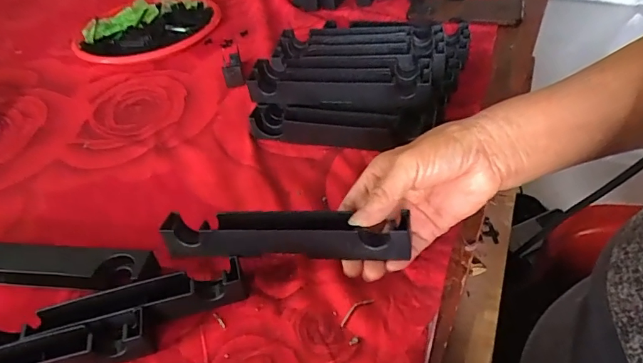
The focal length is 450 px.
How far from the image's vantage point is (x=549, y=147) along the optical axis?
33.2 centimetres

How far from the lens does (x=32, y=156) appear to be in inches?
20.36

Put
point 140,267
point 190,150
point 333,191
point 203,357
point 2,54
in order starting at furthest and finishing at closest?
1. point 2,54
2. point 190,150
3. point 333,191
4. point 140,267
5. point 203,357

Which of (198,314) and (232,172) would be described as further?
(232,172)

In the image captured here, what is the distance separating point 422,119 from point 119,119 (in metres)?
0.37

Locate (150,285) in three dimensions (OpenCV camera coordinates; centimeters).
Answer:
(-13.2, 8.0, 35.0)

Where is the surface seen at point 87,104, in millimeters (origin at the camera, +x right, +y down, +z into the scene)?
(-309, -101, 599)

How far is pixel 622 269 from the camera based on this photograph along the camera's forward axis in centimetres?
23.1

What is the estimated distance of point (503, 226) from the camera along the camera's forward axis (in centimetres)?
40.3

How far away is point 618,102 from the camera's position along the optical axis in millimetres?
326

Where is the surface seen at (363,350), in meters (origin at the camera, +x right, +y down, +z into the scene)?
(0.030, 0.120, 0.321)

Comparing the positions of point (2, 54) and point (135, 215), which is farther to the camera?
point (2, 54)

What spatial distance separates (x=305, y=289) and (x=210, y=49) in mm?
451

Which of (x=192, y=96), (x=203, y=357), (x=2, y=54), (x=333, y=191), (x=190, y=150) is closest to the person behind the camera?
(x=203, y=357)

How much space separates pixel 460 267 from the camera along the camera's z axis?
1.191ft

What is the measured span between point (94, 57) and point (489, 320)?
2.008 ft

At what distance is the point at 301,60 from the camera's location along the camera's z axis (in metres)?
0.51

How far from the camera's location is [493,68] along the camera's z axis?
0.57m

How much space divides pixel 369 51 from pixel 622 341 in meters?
0.38

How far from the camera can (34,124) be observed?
0.56 m

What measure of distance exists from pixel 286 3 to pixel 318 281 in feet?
1.70

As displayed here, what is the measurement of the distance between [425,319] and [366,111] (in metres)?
0.23
